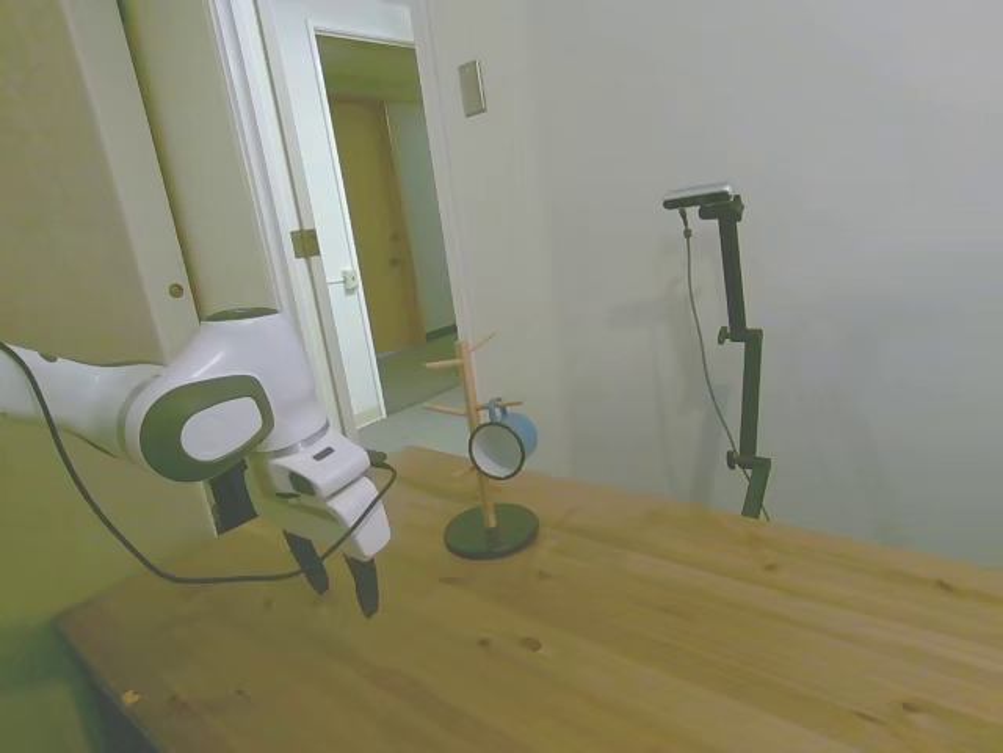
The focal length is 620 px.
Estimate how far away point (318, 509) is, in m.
0.63
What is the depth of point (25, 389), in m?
0.51
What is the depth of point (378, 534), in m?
0.61
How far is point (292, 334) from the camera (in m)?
0.59
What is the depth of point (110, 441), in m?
0.55
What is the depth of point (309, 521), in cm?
64.6
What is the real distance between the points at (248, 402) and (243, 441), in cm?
3.5
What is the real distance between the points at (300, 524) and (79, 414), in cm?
23.2
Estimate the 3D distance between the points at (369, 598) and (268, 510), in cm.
15.1
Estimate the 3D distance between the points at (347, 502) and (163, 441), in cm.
16.8
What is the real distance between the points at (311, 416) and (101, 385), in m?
0.19
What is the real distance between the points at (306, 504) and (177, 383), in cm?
18.9
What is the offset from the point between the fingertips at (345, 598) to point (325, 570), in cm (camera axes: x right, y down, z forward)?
-3.0, -2.5, 2.3
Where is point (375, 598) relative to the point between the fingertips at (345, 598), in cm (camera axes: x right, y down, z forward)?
4.0, -1.1, -3.0
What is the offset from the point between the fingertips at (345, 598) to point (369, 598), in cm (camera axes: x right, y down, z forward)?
3.5, -1.4, -3.9
